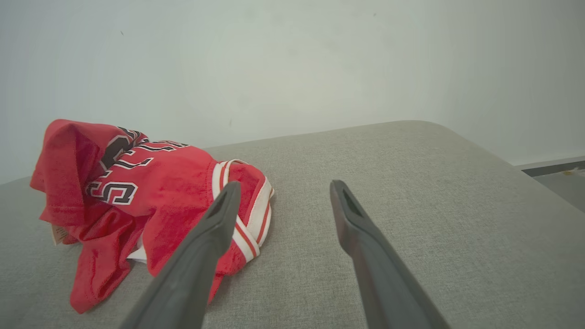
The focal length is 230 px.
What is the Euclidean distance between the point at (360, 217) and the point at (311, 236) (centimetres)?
15.1
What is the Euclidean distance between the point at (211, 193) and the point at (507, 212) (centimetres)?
31.0
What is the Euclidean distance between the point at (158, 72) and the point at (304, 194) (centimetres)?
50.5
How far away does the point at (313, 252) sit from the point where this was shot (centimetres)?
21.6
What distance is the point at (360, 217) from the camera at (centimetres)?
8.7
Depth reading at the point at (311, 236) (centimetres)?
23.1
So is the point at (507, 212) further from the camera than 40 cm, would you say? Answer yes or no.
no
